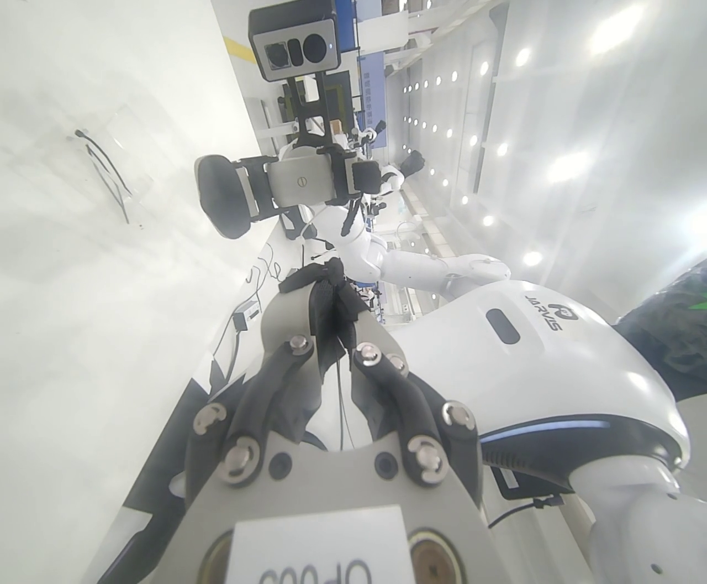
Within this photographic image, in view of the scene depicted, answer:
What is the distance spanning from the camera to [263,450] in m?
0.06

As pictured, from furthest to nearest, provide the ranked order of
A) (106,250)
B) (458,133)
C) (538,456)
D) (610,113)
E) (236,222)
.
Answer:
(458,133) → (610,113) → (538,456) → (106,250) → (236,222)

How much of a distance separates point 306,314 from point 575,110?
16.176 feet

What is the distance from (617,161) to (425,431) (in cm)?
448.2

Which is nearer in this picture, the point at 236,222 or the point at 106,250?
the point at 236,222

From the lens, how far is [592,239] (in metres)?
3.20

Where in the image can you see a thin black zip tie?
[341,422]

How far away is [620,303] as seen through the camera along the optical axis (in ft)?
9.92

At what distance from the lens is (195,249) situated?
1.387 feet

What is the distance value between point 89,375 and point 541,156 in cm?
520.7

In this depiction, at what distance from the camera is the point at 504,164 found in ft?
14.40

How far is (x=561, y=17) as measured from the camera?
3183 mm

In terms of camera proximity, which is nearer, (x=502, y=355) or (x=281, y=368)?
(x=281, y=368)

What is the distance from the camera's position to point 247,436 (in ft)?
0.21

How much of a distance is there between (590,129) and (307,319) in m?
4.73

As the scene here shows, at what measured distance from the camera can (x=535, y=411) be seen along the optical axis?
300 millimetres

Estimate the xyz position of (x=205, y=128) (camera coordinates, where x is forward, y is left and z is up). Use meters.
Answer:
(0.488, 0.267, 0.319)

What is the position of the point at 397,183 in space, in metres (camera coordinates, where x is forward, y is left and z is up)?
(2.421, -0.570, 1.049)
